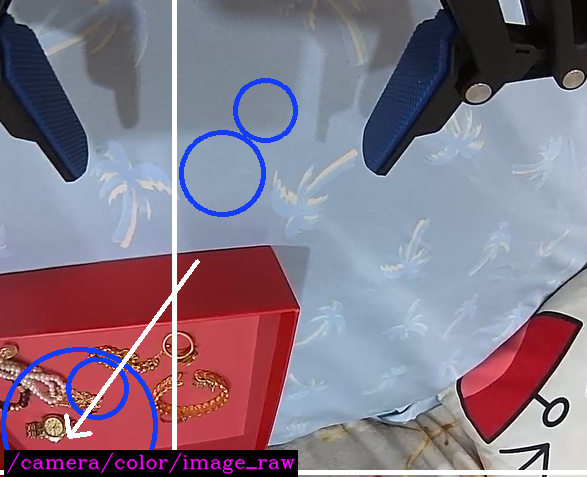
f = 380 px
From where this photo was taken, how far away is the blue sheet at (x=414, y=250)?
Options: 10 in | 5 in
10 in

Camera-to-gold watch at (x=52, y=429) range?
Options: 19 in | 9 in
9 in

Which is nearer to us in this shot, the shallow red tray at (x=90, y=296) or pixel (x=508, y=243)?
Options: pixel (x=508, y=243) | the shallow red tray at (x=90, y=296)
the shallow red tray at (x=90, y=296)

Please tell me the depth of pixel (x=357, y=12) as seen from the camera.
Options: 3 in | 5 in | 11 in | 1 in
5 in

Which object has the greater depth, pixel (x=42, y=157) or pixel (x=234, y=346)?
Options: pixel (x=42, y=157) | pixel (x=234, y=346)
pixel (x=234, y=346)

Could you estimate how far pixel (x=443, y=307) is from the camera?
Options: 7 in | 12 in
12 in

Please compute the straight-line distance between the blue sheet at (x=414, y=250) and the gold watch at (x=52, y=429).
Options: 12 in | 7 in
12 in

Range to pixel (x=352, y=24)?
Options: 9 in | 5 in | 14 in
5 in

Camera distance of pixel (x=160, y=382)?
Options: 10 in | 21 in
10 in

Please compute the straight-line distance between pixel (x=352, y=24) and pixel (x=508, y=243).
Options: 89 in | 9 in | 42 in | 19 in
9 in

